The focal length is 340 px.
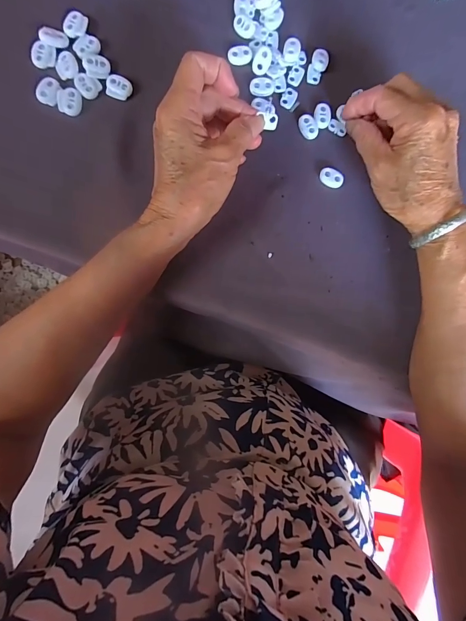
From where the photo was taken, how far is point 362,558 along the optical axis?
22.7cm

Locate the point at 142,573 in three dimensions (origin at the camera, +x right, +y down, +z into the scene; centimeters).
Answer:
(-4.6, 13.2, 16.8)

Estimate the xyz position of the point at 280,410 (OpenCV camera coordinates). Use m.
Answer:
(0.045, 0.093, 0.313)

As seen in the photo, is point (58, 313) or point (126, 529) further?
point (58, 313)

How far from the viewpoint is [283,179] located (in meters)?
0.31

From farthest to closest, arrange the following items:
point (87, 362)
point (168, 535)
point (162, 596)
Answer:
1. point (87, 362)
2. point (168, 535)
3. point (162, 596)

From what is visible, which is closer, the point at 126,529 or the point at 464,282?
the point at 126,529

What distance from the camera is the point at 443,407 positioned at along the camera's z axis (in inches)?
11.08

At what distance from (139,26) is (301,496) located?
1.426 feet

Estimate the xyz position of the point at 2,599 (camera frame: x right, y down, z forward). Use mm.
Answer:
(-114, 142, 165)

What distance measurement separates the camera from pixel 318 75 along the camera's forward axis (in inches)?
12.53

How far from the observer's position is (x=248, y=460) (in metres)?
0.27

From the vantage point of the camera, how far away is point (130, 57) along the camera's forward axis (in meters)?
0.31

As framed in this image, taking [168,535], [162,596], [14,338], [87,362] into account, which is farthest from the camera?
[87,362]

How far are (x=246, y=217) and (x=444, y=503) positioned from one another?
0.967ft

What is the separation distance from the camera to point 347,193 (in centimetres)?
31.8

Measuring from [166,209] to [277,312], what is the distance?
135 millimetres

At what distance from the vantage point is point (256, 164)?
311 millimetres

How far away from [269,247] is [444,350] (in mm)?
171

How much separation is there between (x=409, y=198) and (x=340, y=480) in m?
0.25

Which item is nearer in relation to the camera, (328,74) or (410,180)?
(410,180)

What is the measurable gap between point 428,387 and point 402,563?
7.97 inches

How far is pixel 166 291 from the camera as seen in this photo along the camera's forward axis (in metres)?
0.29
